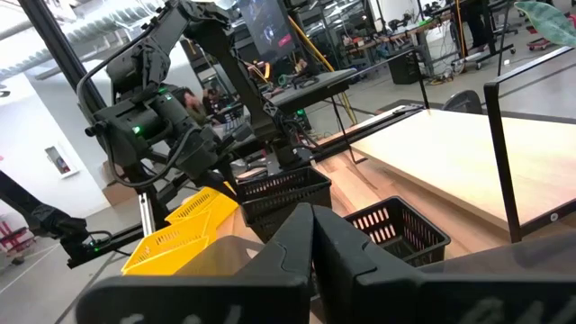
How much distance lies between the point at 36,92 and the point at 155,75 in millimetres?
5035

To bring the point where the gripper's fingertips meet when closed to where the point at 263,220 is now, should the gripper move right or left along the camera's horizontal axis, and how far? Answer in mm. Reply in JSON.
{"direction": "left", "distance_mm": 47}

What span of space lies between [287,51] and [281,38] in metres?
0.059

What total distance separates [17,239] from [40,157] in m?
1.188

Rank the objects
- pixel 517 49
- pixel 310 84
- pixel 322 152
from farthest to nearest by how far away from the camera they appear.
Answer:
pixel 517 49 > pixel 310 84 > pixel 322 152

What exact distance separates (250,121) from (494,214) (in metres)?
0.535

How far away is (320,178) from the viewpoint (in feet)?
1.758

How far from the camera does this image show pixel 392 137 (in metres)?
0.591

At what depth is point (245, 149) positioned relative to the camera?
1.023 meters

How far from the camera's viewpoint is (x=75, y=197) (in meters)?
4.401

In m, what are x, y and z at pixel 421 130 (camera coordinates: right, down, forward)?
(0.267, -0.067, 0.570)

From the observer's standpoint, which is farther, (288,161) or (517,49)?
(517,49)

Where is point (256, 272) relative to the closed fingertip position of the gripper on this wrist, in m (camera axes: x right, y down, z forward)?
(-0.016, 0.003, -0.050)

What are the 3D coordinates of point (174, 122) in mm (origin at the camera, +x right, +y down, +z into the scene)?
(-164, -60, 427)

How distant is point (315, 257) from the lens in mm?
91

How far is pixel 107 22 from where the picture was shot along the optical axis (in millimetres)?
3703

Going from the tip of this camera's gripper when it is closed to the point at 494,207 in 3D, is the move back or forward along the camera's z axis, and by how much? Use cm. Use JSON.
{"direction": "forward", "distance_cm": 18.5}

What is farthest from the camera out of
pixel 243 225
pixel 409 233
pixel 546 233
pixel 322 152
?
pixel 322 152

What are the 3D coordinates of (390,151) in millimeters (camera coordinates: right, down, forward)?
(190, -22, 530)

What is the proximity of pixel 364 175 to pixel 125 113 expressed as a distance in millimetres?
426

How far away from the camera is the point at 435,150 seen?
0.465 meters

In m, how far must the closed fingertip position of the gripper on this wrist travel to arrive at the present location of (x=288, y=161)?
0.647

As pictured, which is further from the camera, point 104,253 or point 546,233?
point 104,253

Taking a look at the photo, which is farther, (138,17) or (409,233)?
(138,17)

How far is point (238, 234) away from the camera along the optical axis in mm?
563

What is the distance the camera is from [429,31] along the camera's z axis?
3482mm

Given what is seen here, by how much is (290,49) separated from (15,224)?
5022 mm
